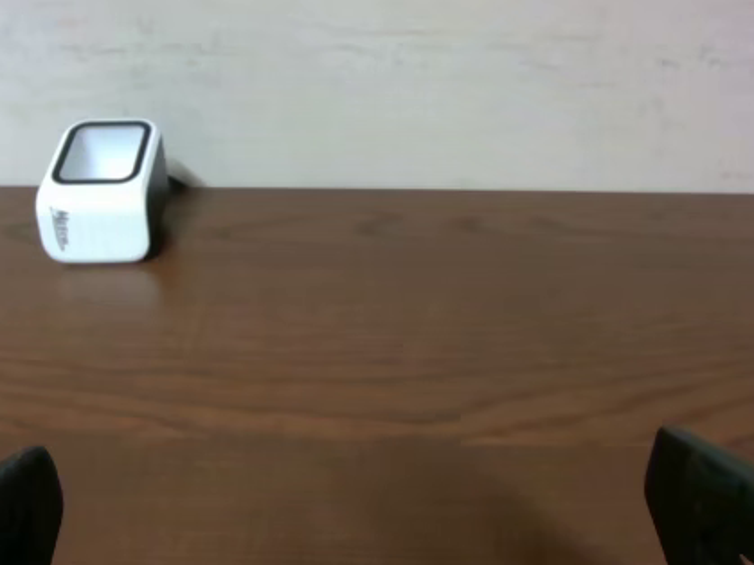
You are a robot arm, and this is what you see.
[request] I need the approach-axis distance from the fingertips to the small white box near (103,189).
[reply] around 370 mm
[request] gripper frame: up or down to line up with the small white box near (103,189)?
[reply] down
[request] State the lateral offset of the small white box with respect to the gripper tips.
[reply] left 188 mm
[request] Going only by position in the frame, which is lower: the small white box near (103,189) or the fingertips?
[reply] the fingertips
